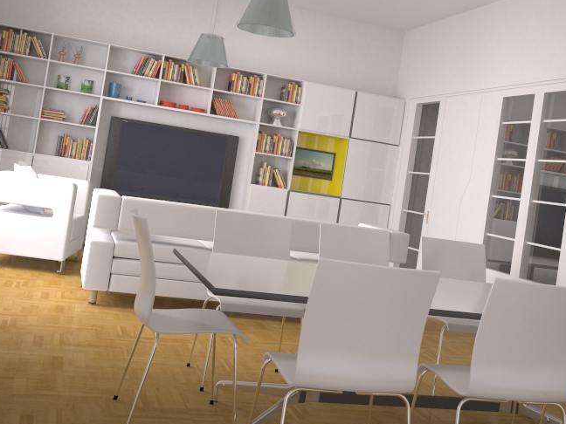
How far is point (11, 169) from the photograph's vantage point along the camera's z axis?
30.7ft

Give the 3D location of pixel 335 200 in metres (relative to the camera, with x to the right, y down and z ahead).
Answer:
(0.72, -0.16, 10.47)

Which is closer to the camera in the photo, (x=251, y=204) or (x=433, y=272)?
(x=433, y=272)

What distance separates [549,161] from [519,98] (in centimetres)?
97

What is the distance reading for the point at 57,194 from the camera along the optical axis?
7138 mm

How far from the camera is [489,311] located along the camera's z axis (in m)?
2.94

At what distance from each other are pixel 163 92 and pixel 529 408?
23.2 feet

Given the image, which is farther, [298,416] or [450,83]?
[450,83]

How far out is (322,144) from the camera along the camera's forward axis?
10.7m

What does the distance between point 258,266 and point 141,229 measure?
2.43 ft

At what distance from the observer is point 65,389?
3913mm

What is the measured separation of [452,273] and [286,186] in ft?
18.0

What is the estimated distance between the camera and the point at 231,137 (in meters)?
10.2

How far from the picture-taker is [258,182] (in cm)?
1032

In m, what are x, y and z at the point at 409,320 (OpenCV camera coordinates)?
(0.46, 0.40, 2.86)

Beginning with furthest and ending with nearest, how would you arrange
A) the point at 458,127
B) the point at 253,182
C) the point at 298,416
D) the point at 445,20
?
the point at 253,182 > the point at 445,20 > the point at 458,127 > the point at 298,416

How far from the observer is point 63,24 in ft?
31.9

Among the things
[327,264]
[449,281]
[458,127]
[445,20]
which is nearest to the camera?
[327,264]

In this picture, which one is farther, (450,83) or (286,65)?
(286,65)

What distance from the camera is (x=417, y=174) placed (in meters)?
10.5

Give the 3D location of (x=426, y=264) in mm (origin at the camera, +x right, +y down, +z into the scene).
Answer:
(929, 340, 4997)

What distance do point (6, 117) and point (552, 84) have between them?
21.0 ft

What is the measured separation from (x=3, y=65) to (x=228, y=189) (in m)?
3.14
